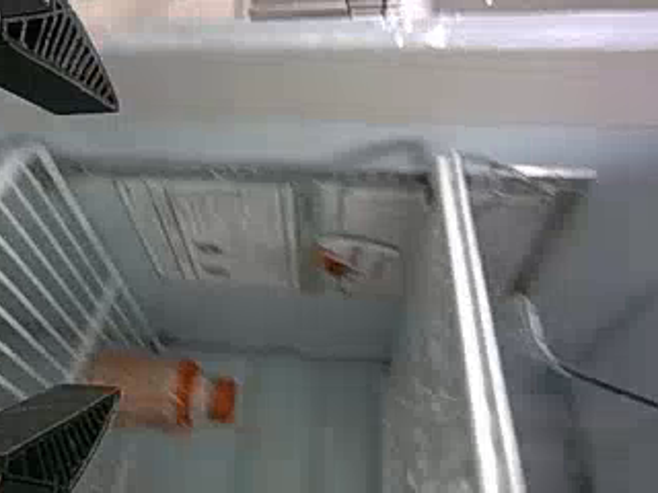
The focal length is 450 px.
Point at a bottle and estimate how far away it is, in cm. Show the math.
Position in the image: (173, 399)
Edge pixels: (157, 427), (163, 360)
Apparent size = sqrt((163 - 157)^2 + (427 - 360)^2) = 67 px
True size ≈ 5.4 cm
Distance = focal length * true size / apparent size = 450 * 5.4 / 67 = 36.3 cm
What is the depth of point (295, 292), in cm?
43.5
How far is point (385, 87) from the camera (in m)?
0.258
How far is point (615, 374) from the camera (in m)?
0.404
